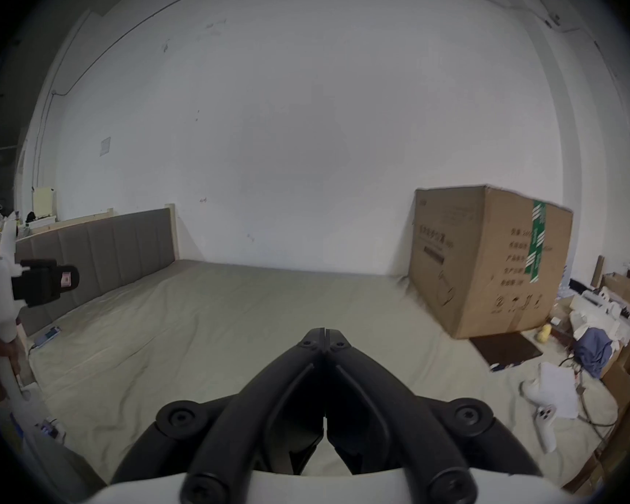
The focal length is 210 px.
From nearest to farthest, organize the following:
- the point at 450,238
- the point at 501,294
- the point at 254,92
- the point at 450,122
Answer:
the point at 501,294 < the point at 450,238 < the point at 450,122 < the point at 254,92

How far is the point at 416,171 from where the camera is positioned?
38.50 inches

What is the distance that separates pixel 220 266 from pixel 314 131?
0.941 m

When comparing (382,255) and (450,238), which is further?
(382,255)

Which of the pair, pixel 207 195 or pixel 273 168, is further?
pixel 207 195

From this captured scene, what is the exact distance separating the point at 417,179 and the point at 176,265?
4.966 feet

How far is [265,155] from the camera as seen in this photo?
1.052 m

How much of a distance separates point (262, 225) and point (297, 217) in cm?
21.1

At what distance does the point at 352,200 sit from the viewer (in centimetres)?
106.6

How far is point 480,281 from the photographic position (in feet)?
1.583

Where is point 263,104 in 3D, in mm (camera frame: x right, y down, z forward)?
(-306, -838, 972)

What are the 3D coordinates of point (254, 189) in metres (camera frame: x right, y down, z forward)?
(-0.345, -0.351, 1.109)

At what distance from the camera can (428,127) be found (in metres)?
0.897

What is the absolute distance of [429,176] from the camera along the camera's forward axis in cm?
97.4

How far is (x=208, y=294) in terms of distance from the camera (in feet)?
2.667

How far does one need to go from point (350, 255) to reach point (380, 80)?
1027 mm

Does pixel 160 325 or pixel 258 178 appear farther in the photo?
pixel 258 178

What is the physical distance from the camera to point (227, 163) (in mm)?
1084

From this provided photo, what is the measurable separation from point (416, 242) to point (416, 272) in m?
0.161

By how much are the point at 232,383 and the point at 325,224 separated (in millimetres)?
884

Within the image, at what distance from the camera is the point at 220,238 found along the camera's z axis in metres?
1.207

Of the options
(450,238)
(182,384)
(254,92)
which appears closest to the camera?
(182,384)

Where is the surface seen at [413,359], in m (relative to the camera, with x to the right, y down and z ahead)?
(0.264, 0.297, 0.478)
